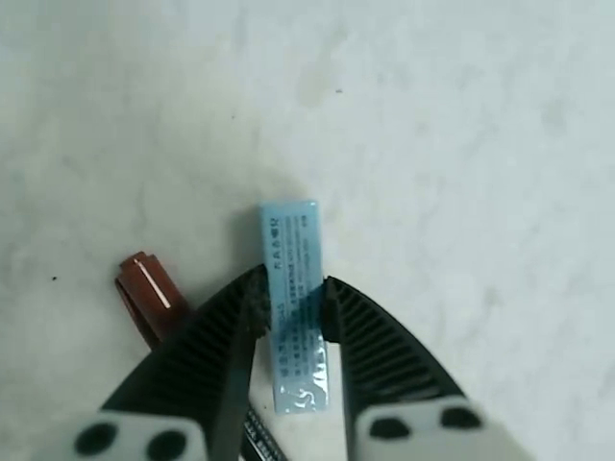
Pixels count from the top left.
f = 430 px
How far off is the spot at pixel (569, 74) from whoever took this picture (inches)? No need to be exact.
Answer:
6 inches.
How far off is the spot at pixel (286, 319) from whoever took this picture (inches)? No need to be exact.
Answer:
5 inches.
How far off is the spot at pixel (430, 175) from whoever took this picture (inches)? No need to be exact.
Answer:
6 inches.
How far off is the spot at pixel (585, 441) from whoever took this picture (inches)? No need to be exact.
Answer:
6 inches.
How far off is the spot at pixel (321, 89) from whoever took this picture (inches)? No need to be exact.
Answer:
5 inches.
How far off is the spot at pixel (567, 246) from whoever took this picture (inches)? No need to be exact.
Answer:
6 inches.
